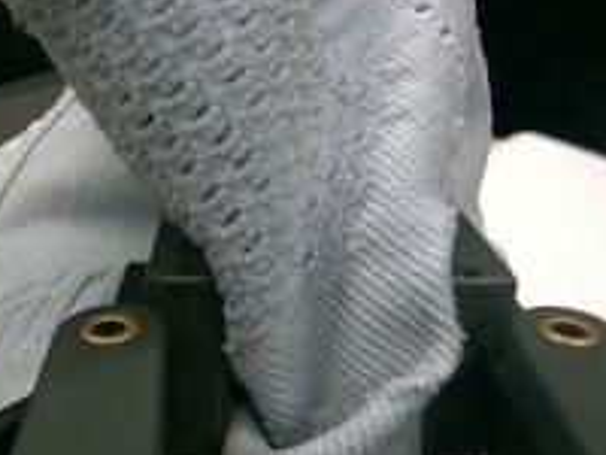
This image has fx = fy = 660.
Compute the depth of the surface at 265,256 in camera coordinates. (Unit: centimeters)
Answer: 9.1
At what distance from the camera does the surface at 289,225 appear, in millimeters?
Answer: 93
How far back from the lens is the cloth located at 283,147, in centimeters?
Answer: 9.4
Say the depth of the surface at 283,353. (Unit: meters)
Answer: 0.091
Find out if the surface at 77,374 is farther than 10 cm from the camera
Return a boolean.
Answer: False
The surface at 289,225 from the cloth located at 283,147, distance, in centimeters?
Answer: 1.1
